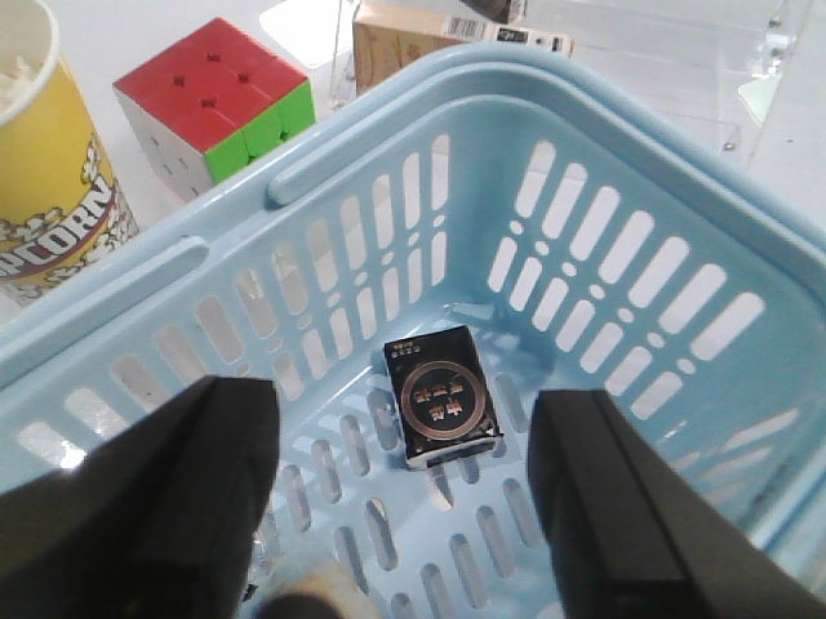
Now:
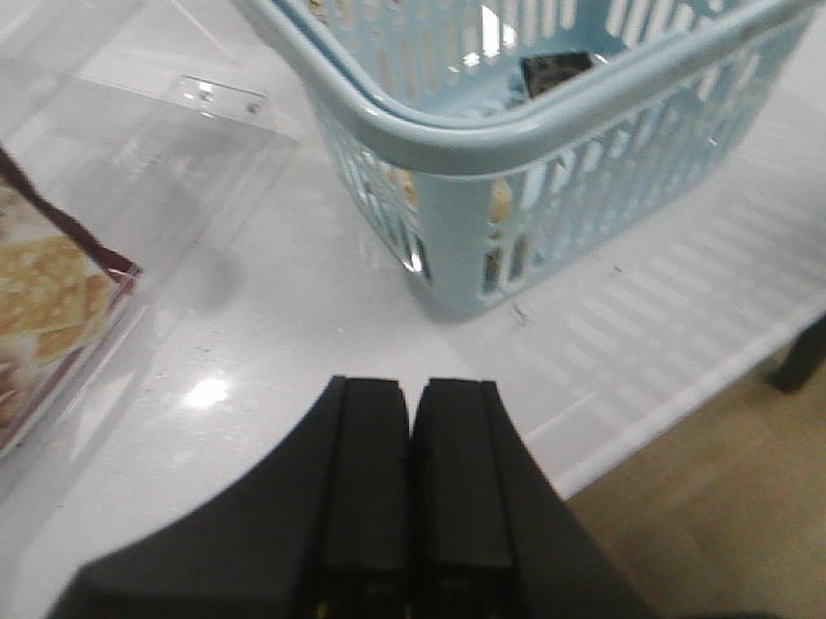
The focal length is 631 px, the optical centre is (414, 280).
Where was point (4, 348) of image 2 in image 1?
out of view
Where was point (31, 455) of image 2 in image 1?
out of view
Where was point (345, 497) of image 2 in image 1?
on the gripper
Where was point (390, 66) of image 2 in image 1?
hidden
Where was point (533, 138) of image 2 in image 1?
out of view
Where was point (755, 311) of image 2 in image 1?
out of view
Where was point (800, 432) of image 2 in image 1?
hidden
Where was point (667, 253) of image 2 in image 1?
out of view
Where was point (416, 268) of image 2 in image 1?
out of view
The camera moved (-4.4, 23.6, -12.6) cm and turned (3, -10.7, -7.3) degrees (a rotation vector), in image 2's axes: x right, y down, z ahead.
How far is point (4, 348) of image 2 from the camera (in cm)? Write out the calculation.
Same point in image 1: out of view, so can't triangulate
Depth ≈ 35.2 cm
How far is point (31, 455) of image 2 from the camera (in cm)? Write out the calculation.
Same point in image 1: out of view, so can't triangulate
Depth ≈ 37.4 cm
